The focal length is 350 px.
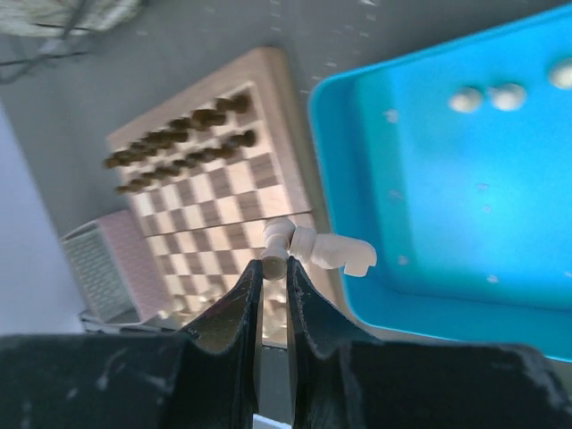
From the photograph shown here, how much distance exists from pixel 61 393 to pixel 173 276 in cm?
46.6

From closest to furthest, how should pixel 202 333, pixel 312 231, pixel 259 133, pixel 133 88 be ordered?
pixel 202 333 → pixel 312 231 → pixel 259 133 → pixel 133 88

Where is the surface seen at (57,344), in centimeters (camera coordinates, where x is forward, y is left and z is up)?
(3.3, 2.2, -1.2)

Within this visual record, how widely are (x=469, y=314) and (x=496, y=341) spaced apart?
32 mm

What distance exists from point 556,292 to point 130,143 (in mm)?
446

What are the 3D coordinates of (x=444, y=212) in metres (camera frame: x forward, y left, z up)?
(0.262, -0.119, 0.004)

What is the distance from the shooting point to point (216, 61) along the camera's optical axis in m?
0.346

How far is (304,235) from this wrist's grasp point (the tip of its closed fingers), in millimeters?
22

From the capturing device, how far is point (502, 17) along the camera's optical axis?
8.19 inches

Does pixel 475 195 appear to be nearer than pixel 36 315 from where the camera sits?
Yes

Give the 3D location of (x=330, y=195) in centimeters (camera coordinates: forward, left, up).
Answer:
(25.1, -3.2, 1.6)

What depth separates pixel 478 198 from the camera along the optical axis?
0.245 meters

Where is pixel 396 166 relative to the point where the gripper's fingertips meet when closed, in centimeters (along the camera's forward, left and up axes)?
(12.3, -9.0, 6.0)

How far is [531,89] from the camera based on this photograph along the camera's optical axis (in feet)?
0.684

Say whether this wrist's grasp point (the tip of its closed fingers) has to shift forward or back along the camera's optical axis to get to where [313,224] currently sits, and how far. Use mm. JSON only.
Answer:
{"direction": "forward", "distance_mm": 161}

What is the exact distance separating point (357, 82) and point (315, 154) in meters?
0.071

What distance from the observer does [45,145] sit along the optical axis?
64.5 cm

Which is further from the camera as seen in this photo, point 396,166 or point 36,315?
point 36,315

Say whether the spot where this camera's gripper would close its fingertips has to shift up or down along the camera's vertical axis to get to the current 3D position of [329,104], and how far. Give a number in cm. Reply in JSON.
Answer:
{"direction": "up", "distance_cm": 10.2}

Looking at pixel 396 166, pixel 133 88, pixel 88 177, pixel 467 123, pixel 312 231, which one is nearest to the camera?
pixel 312 231

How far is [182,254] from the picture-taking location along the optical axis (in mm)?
442

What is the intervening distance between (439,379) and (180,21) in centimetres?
41.0

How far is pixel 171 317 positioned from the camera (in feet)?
1.867

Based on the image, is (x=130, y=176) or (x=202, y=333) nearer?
(x=202, y=333)

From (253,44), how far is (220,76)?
0.136 ft

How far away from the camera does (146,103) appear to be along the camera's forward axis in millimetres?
432

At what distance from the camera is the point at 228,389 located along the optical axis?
5.3 cm
